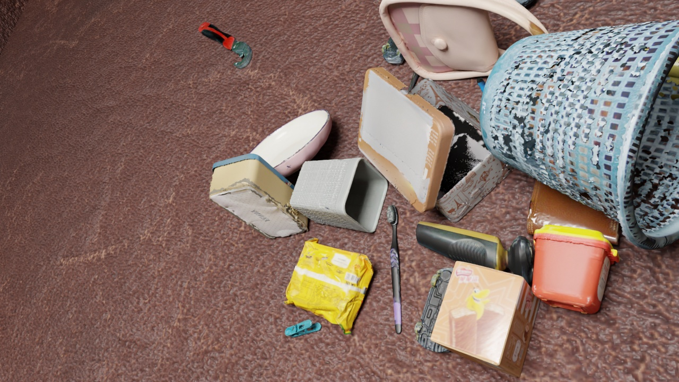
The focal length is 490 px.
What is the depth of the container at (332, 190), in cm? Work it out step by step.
Edges: (291, 194), (386, 194)
Real size across the line of sight ~ 14.4 cm
Size in pixels = 386 - 291 = 95 px
Depth = focal length * real size / size in pixels = 490 * 14.4 / 95 = 74.3 cm
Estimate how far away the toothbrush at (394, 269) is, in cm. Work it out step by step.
Edges: (392, 204), (396, 333)
Real size across the line of sight ~ 18.0 cm
Size in pixels = sqrt((396 - 392)**2 + (333 - 204)**2) = 129 px
Depth = focal length * real size / size in pixels = 490 * 18.0 / 129 = 68.4 cm
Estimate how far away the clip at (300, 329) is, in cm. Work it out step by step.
Edges: (284, 333), (320, 323)
Real size across the line of sight ~ 5.4 cm
Size in pixels = sqrt((320 - 284)**2 + (333 - 323)**2) = 37 px
Depth = focal length * real size / size in pixels = 490 * 5.4 / 37 = 71.5 cm
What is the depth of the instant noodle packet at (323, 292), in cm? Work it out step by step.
Edges: (358, 253), (330, 322)
Real size across the line of sight ~ 10.8 cm
Size in pixels = sqrt((358 - 330)**2 + (322 - 253)**2) = 74 px
Depth = focal length * real size / size in pixels = 490 * 10.8 / 74 = 71.5 cm
